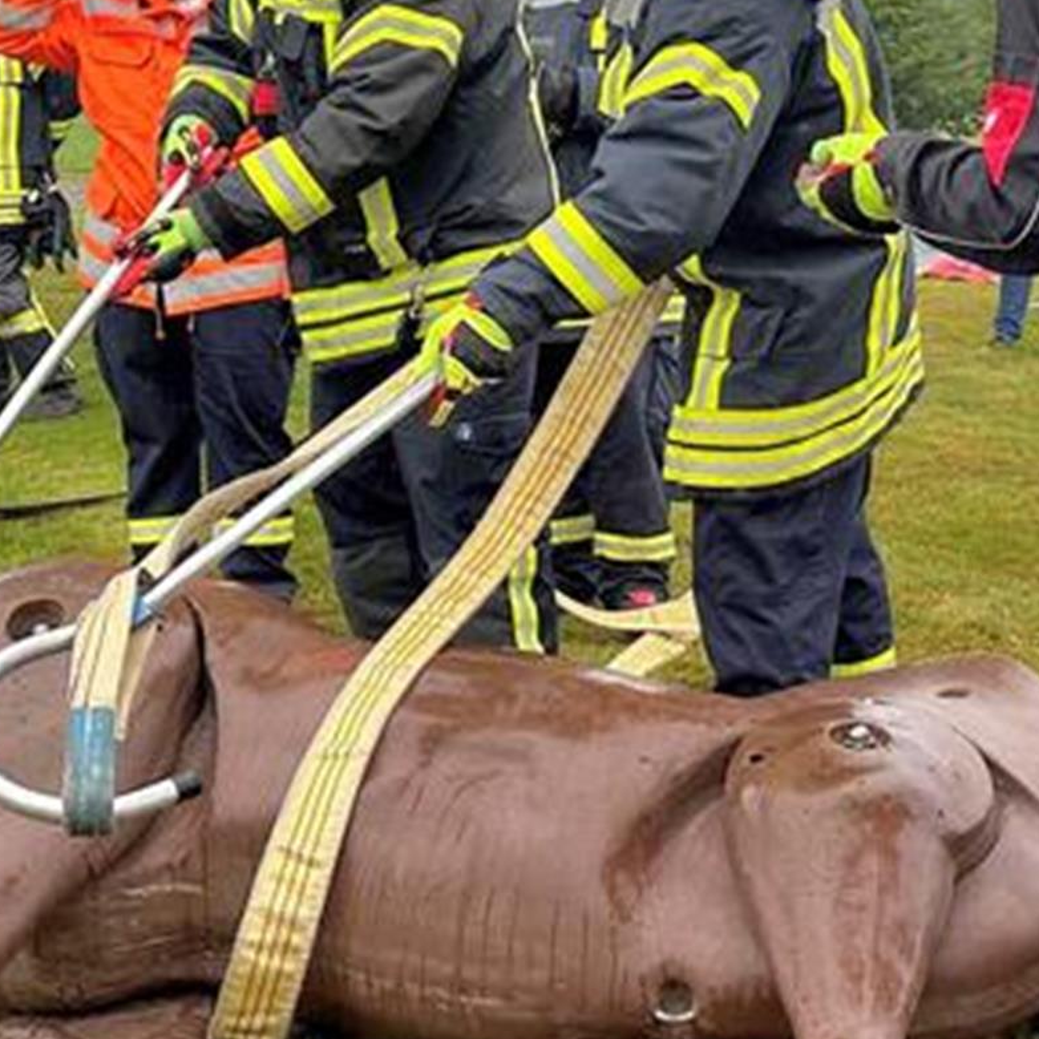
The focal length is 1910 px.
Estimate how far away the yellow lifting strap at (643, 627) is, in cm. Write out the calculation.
Opposite edges: (556, 601), (693, 601)
Real size ≈ 28.6 cm
Size in pixels = 693 − 556 = 137 px
Depth = focal length × real size ÷ size in pixels = 1910 × 28.6 ÷ 137 = 398.7 cm
